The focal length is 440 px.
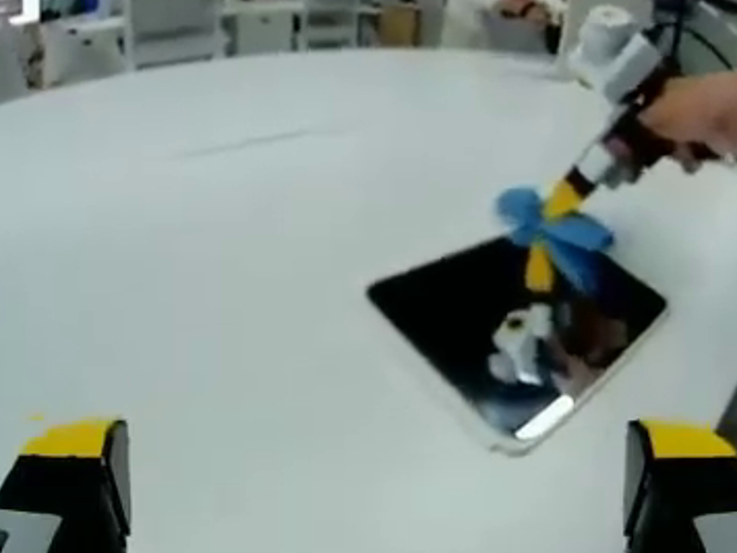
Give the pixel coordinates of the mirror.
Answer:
(518, 332)

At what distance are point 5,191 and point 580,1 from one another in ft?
4.724

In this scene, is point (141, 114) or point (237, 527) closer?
point (237, 527)

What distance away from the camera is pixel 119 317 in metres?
0.290

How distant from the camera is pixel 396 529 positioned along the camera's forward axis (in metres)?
0.194

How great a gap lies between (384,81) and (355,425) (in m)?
0.843

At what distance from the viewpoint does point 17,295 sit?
289 millimetres

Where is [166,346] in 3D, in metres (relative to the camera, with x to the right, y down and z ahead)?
(-0.136, 0.050, 0.275)

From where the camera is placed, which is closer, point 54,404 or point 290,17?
point 54,404

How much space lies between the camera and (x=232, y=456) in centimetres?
21.9

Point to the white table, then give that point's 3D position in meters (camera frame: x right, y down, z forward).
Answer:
(156, 284), at (-0.169, 0.010, 0.322)

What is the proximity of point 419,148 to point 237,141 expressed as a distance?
25.2 centimetres

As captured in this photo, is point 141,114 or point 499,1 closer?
point 141,114

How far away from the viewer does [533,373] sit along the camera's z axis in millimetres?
273

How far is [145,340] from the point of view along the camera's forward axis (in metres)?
0.277

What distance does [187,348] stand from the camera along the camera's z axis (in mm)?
276

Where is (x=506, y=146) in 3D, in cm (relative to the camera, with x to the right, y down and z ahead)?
(21.0, -19.4, 62.3)

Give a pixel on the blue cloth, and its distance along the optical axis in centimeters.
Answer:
(549, 233), 39.2 centimeters

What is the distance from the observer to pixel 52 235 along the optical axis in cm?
36.0

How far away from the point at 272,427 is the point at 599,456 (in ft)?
0.640
